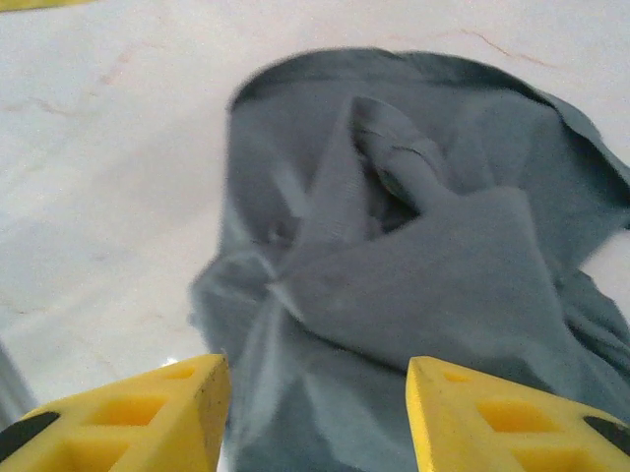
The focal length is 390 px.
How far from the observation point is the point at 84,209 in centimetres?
29.9

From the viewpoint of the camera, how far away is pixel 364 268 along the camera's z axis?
16.0 cm

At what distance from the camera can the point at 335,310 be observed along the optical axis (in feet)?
0.505

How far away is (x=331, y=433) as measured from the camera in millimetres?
143

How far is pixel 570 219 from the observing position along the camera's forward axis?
228mm

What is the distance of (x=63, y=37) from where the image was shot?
348mm

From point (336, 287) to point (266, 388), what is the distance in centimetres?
4.9

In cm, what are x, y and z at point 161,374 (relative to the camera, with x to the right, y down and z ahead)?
(-3.1, 2.9, 8.0)

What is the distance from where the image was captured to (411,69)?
0.275 m

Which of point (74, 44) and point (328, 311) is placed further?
point (74, 44)

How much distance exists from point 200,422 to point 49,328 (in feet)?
0.878

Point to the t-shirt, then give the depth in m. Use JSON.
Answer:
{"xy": [423, 246], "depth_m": 0.161}

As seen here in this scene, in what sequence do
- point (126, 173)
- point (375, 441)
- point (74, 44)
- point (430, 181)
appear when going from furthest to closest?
1. point (74, 44)
2. point (126, 173)
3. point (430, 181)
4. point (375, 441)

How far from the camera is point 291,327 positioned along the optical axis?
157 mm

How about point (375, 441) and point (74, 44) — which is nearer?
point (375, 441)

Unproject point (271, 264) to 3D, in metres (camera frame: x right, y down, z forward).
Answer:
(-0.023, 0.015, 0.215)

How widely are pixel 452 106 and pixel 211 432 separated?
0.250 metres

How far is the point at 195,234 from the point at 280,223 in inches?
2.60
